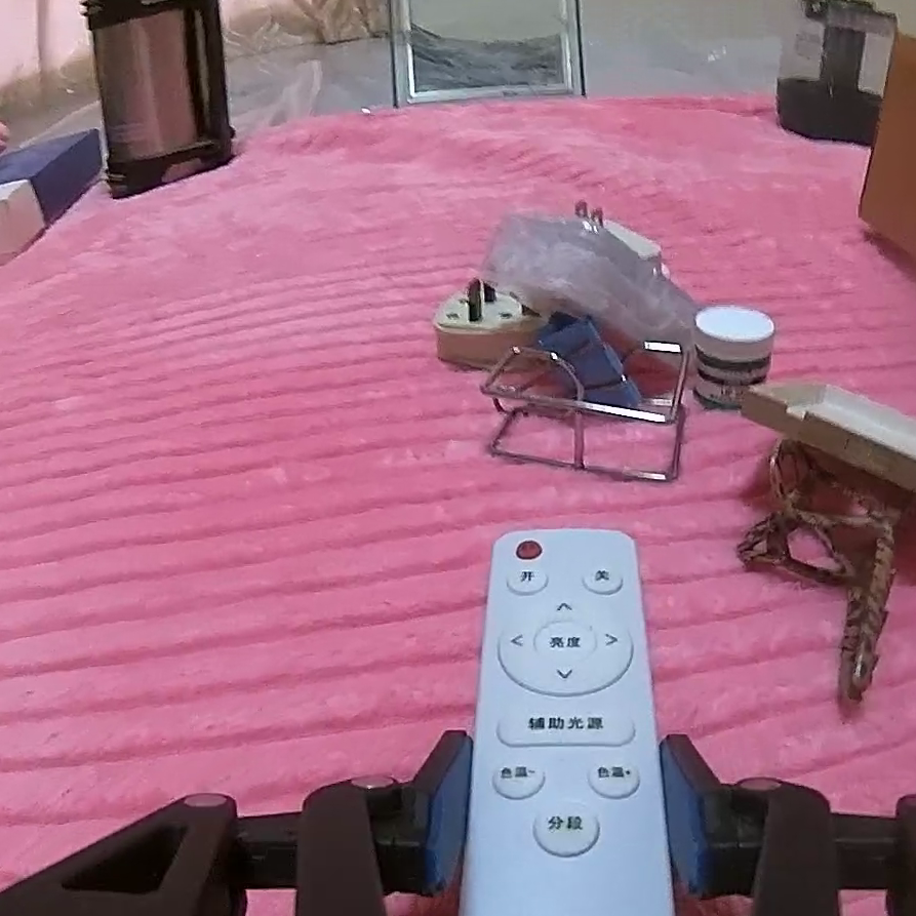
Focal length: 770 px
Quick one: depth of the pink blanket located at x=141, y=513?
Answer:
about 24.4cm
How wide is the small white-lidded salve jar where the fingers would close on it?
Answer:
about 2.9cm
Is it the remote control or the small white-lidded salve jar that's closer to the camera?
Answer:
the remote control
